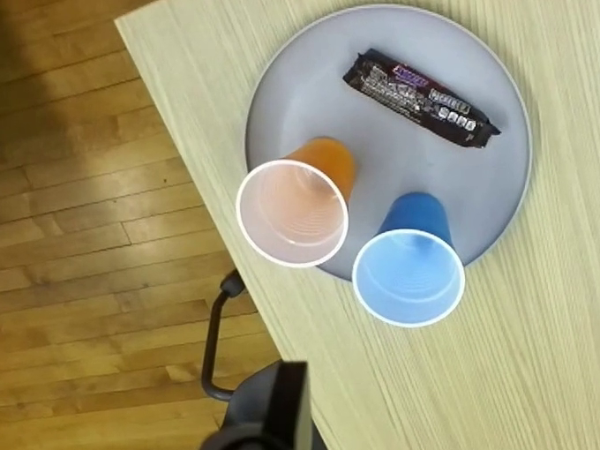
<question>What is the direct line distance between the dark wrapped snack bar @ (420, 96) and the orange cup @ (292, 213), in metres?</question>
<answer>0.151 metres</answer>
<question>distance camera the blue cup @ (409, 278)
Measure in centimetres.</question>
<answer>Close to 61.6 centimetres.</answer>
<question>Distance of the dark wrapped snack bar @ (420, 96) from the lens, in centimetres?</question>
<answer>Looks like 55.9 centimetres.</answer>
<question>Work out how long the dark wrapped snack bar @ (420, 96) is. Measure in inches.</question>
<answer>Maybe 5.3 inches.</answer>
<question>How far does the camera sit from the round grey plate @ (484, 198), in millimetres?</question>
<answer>About 606 millimetres.</answer>
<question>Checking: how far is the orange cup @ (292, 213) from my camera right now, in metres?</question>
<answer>The orange cup @ (292, 213) sits about 0.587 metres away.</answer>
